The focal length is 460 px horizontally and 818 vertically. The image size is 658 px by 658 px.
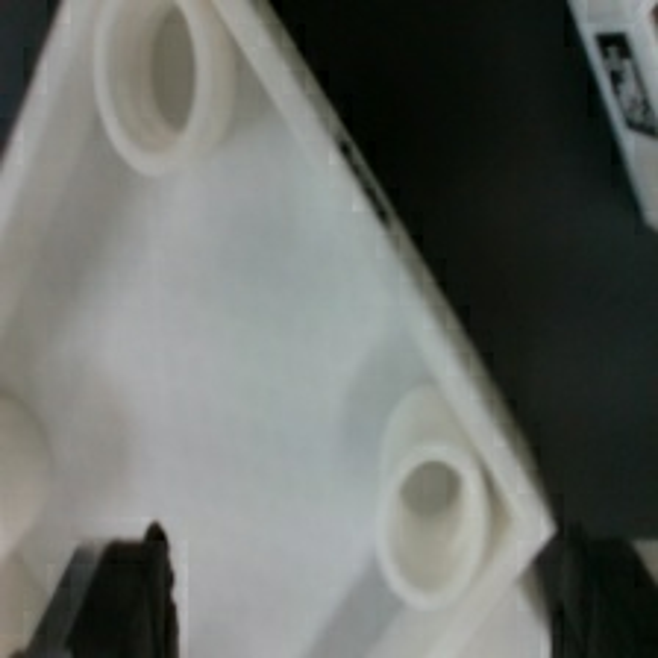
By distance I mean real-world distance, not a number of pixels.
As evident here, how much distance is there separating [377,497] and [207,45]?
0.352ft

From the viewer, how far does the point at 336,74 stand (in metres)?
0.153

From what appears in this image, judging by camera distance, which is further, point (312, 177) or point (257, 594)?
point (257, 594)

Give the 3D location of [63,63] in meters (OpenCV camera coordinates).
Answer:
(-0.076, -0.041, 0.131)

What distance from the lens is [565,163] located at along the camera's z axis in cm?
15.2

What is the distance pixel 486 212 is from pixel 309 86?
2.51 inches

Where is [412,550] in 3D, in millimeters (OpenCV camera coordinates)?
(27, 44, 159)

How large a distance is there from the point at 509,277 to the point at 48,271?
16.7 cm

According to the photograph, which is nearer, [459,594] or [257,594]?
[459,594]

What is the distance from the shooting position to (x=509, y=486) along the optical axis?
0.459 feet

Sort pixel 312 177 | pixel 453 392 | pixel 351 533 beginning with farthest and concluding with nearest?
pixel 351 533, pixel 312 177, pixel 453 392

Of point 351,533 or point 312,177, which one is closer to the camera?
point 312,177

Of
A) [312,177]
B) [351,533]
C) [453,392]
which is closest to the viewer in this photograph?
[453,392]

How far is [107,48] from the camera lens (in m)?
0.128

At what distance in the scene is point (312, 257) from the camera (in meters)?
0.164

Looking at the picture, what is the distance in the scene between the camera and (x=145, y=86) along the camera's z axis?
5.84 inches

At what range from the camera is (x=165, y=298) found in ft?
0.560

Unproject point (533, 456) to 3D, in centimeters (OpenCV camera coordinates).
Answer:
(7.2, 2.7, 16.9)

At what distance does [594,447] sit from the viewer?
16.6cm

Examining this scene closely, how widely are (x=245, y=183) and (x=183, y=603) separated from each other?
10.2 cm

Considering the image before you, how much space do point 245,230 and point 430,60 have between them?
0.070 meters

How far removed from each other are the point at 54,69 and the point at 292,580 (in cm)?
12.9

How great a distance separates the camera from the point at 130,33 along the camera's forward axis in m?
0.136
